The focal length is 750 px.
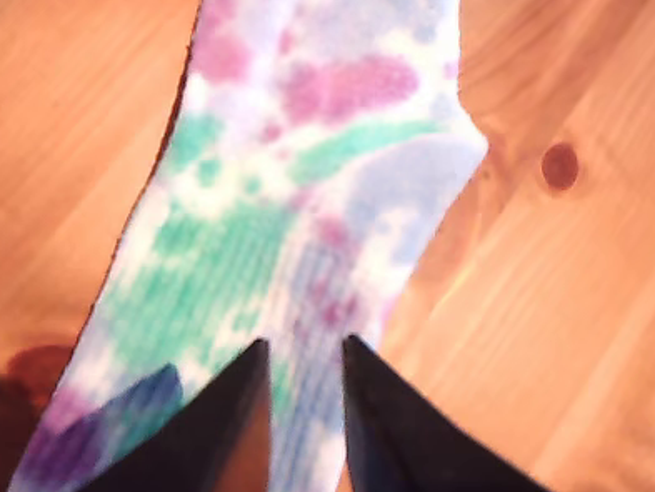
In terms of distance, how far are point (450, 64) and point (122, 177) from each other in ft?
0.313

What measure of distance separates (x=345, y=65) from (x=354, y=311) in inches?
2.76

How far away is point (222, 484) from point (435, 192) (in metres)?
0.110

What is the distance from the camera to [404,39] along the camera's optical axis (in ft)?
0.679

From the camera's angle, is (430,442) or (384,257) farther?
(384,257)

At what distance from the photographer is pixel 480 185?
0.219 metres

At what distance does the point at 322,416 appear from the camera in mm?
178

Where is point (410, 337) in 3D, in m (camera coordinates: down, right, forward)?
(0.025, 0.023, 0.211)

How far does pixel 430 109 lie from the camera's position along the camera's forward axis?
0.205m

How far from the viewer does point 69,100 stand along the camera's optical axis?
194 millimetres

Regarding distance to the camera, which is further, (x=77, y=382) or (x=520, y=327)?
(x=520, y=327)

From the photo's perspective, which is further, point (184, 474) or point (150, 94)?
point (150, 94)

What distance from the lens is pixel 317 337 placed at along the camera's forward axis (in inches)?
7.06

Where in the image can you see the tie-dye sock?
[317,120]

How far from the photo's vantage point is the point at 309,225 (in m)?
0.186

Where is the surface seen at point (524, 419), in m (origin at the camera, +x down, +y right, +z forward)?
(0.048, 0.054, 0.216)

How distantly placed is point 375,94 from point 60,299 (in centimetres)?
9.9

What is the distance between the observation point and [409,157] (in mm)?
192
